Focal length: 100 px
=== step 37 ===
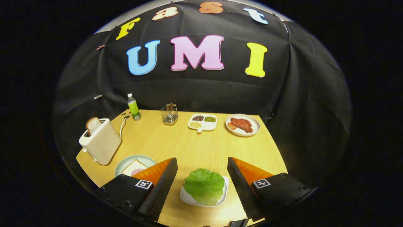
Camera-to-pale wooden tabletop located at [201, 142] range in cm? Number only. 46.4
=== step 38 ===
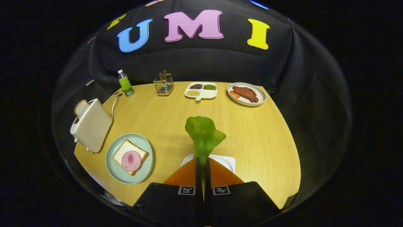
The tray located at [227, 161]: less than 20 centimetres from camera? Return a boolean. false
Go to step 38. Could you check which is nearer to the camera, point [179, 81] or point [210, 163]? point [210, 163]
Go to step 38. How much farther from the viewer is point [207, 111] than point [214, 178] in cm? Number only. 32.6
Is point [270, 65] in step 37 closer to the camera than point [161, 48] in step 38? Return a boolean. false
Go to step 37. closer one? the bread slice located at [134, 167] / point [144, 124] bread slice located at [134, 167]
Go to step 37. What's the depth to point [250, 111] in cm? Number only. 77.7
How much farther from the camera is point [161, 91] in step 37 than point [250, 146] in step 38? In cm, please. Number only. 43.8
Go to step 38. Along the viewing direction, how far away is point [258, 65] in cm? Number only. 54.6
